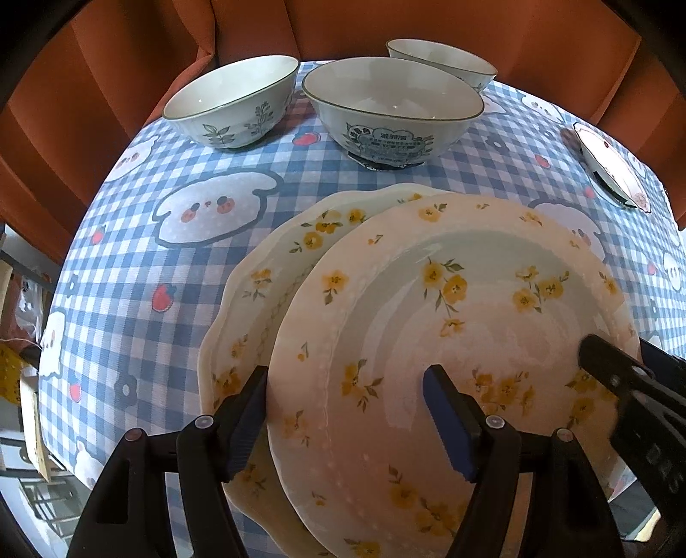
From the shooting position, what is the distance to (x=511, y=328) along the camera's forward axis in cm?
12.5

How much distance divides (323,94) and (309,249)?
12.4cm

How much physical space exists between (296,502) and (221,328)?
8.2 cm

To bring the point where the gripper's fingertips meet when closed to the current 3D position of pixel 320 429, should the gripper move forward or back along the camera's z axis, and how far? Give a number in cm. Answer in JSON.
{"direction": "back", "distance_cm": 3.7}

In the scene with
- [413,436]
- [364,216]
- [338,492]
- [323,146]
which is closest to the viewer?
[338,492]

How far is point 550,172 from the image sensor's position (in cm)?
19.9

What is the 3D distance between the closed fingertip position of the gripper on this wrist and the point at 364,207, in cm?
8.5

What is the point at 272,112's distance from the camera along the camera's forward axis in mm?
161

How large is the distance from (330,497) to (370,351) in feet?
0.21

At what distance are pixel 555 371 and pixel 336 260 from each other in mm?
138

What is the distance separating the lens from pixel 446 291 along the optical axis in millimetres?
127

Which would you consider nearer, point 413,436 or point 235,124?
point 413,436

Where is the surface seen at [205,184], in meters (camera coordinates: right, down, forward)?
(-0.123, -0.101, 0.192)

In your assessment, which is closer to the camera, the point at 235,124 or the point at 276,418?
the point at 276,418

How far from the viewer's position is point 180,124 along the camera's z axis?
0.13 meters

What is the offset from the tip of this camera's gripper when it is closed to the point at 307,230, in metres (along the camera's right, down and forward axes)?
(-0.019, -0.070, 0.002)

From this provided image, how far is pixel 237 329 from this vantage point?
117 mm

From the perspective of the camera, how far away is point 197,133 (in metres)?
0.15

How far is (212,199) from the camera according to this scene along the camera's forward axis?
184mm

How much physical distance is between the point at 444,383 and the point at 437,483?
4.9 cm

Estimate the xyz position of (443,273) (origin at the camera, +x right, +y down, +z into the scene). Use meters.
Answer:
(0.049, -0.013, 0.126)

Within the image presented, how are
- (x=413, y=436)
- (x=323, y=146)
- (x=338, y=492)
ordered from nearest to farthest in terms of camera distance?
(x=338, y=492), (x=413, y=436), (x=323, y=146)

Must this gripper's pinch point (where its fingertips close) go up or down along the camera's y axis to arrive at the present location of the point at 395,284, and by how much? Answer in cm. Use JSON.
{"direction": "up", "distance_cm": 4.2}

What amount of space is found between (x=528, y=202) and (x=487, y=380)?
167 millimetres

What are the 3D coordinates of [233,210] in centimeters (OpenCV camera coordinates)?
(-8.4, -6.8, 17.9)

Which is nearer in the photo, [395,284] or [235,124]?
[395,284]

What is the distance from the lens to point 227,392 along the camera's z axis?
106 mm
